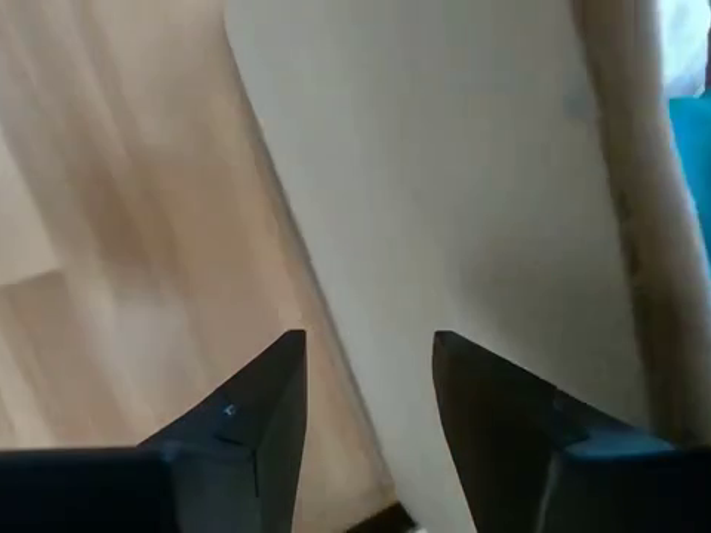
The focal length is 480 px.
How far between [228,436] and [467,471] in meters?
0.048

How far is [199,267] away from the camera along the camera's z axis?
0.237 meters

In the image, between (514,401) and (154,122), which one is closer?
(514,401)

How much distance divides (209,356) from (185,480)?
22.1 cm

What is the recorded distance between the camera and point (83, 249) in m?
0.216

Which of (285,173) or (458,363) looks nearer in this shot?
(458,363)

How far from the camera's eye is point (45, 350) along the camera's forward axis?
0.708ft

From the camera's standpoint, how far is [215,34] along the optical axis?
22.4 cm

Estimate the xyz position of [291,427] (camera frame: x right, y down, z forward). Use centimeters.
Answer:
(-1.1, 2.7, 7.9)

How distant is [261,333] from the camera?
25.4 cm

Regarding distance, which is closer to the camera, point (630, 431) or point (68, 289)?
point (630, 431)

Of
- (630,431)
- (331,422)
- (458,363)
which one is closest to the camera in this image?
(630,431)

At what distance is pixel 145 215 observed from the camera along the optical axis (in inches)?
8.83

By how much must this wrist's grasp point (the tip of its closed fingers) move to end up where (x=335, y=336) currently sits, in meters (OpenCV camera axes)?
(-0.018, 0.021, 0.161)

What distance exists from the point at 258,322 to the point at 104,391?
8.2 centimetres

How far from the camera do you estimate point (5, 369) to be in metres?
0.211

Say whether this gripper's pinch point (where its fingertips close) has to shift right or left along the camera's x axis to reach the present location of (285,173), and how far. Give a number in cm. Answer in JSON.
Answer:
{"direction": "left", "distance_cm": 4.2}

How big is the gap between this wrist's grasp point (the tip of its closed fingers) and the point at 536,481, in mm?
49

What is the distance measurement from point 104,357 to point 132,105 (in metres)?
0.120

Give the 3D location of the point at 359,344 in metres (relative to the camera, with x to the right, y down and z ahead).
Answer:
(0.002, 0.041, 0.254)

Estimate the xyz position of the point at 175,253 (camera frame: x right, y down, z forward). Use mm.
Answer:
(-88, -6, 232)

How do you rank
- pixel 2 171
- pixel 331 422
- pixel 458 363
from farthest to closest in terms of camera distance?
pixel 331 422 > pixel 2 171 > pixel 458 363

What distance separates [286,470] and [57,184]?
19.3cm

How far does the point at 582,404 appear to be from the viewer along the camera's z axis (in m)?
0.073

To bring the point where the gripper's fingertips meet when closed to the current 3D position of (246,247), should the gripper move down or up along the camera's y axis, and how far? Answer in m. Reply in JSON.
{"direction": "up", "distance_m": 0.028}

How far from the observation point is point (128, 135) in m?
0.216

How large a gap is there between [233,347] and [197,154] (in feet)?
0.326
